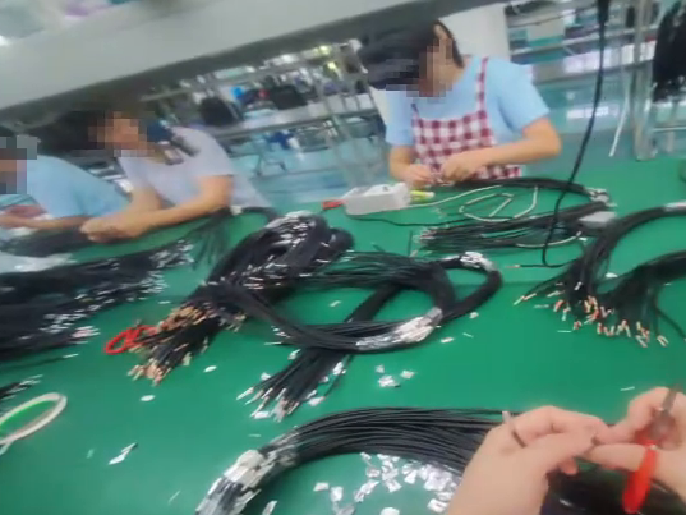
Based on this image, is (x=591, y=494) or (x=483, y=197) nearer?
(x=591, y=494)

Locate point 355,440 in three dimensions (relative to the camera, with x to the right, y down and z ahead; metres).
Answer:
(0.005, 0.247, 0.392)

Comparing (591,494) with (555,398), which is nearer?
(591,494)

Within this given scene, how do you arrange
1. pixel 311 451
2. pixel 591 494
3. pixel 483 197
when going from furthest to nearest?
1. pixel 483 197
2. pixel 311 451
3. pixel 591 494

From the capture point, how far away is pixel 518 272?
24.23 inches

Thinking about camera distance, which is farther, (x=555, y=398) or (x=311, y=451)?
(x=311, y=451)

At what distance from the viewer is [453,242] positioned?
76.2 centimetres

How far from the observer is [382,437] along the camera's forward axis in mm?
384

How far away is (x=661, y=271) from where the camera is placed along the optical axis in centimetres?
46.4

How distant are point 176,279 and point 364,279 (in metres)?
0.516

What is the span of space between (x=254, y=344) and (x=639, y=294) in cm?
58.5

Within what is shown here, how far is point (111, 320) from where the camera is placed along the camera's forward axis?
0.967 metres

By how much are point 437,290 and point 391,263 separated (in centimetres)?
19.5

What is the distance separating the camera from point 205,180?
1.692 m

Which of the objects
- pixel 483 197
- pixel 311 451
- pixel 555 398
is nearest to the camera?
pixel 555 398

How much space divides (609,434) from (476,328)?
31.9cm

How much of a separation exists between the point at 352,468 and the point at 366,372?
16.3cm

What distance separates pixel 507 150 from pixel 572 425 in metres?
0.930

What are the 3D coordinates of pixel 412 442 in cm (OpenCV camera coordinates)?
(6.1, 24.5, 36.8)

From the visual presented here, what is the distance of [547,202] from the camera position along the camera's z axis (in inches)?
33.01

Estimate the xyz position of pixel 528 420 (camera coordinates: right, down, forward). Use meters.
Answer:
(0.108, 0.130, 0.208)

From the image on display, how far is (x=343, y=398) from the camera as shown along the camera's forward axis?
480 millimetres

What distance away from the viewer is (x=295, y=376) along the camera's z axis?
1.823 ft
